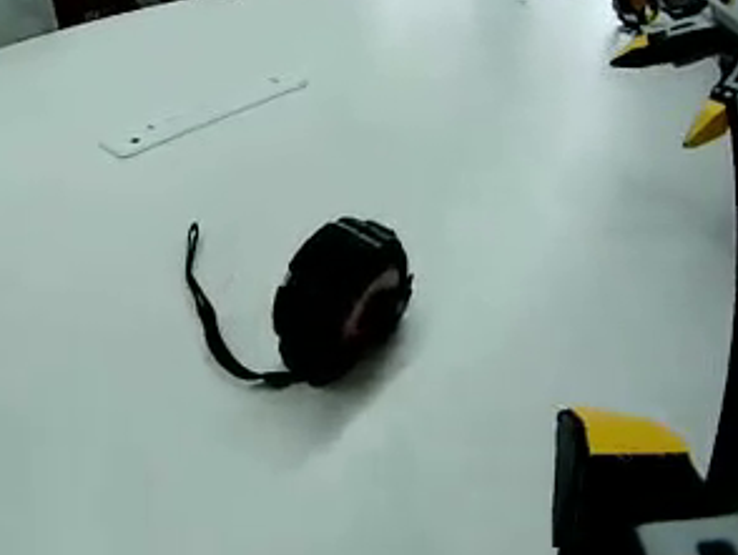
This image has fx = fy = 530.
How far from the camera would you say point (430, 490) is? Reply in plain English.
Seen from the camera, point (430, 490) lies at a depth of 10.5 inches.
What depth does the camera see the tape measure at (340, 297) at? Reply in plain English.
From where the picture was taken, the tape measure at (340, 297) is about 11.0 inches away.
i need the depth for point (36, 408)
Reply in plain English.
The distance from the camera to point (36, 408) comes out to 10.5 inches.
